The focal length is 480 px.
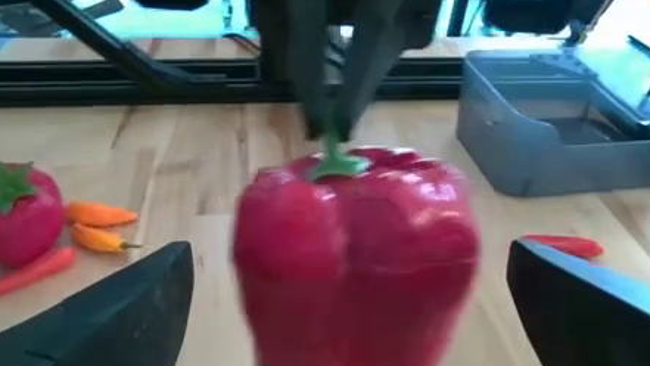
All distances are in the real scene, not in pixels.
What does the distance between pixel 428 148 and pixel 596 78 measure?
23.6 centimetres

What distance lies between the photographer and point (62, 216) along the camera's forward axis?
0.336m

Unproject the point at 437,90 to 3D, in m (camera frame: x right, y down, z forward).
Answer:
(0.130, -0.107, 0.562)

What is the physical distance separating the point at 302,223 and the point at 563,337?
0.181 ft

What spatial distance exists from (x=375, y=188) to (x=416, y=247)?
0.055 feet

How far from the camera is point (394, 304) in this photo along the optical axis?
0.110 metres

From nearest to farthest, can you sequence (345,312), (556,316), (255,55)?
(556,316) → (345,312) → (255,55)

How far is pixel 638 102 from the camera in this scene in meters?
0.505

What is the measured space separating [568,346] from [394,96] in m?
0.489

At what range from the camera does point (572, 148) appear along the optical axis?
15.68 inches

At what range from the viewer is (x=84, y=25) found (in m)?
0.454

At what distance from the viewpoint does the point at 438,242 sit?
0.351 feet

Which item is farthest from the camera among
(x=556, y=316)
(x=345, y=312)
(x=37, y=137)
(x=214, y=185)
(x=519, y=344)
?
(x=37, y=137)

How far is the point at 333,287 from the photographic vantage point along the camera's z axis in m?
0.108

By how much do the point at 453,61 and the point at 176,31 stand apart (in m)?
0.380

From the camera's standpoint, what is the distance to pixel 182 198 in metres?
0.399

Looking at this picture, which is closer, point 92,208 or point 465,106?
point 92,208

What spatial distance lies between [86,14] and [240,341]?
355 mm

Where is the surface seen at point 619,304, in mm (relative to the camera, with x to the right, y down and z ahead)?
(46, 19, 75)

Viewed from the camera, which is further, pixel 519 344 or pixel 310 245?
pixel 519 344

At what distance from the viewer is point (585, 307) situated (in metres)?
0.082

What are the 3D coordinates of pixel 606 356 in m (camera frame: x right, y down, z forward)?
(0.045, 0.028, 0.077)
